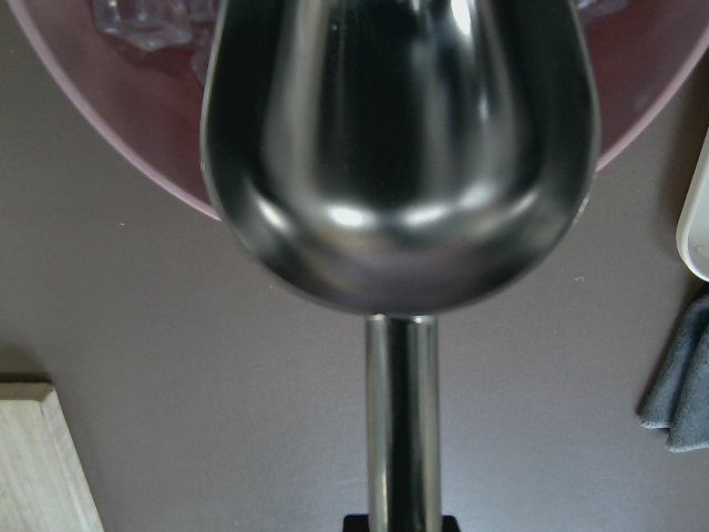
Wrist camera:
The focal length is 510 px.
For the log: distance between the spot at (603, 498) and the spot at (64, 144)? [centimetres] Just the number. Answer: 40
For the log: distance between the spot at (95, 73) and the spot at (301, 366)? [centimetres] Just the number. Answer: 19
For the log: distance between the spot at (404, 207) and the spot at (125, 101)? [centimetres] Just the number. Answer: 11
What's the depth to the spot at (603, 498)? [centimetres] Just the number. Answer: 37
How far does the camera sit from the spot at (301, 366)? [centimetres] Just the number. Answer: 30
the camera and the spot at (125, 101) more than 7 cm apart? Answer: Yes
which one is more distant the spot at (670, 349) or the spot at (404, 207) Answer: spot at (670, 349)
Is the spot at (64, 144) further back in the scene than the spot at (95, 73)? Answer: Yes
